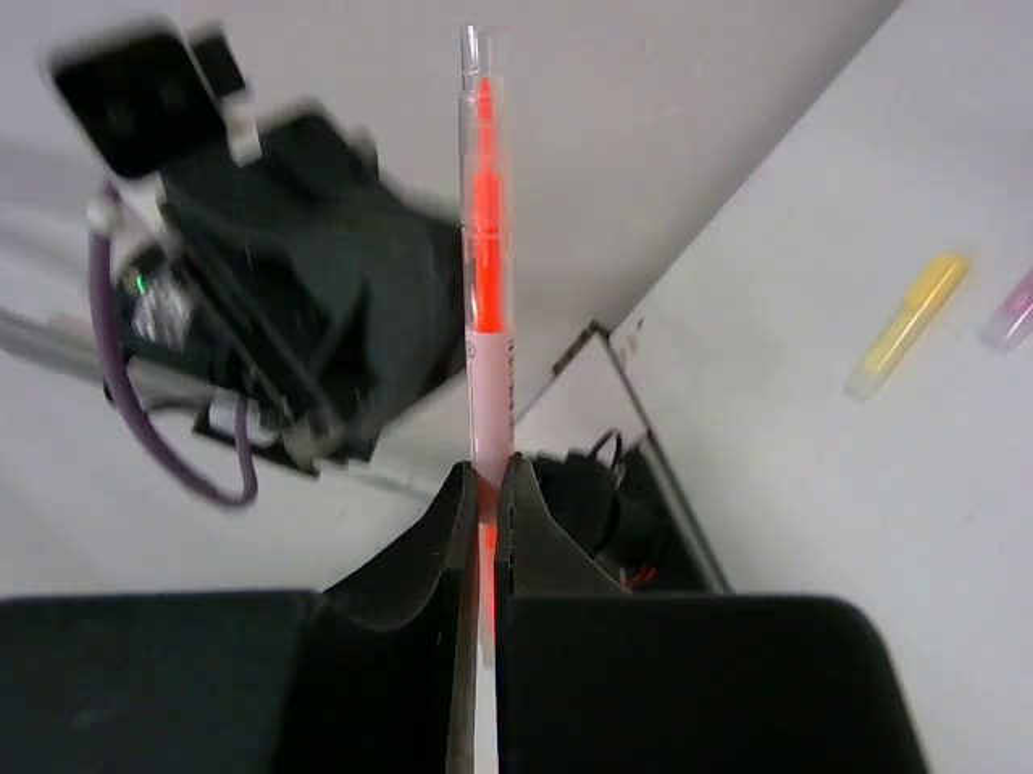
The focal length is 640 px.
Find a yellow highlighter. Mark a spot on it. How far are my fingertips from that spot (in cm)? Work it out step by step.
Where the fingertips would meet: pixel (496, 473), depth ~ 14.9 cm
Yellow highlighter: pixel (938, 281), depth ~ 44.7 cm
Forward = object depth - fingertip depth = 44.7 - 14.9 = 29.8 cm
Right of the fingertips ~ 30.2 cm
Down from the fingertips ~ -9.7 cm
Total distance = sqrt(forward**2 + right**2 + down**2) = sqrt(29.8**2 + 30.2**2 + (-9.7)**2) = 43.5 cm
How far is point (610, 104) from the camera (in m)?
0.663
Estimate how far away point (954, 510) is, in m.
0.393
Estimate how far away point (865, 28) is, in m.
0.648
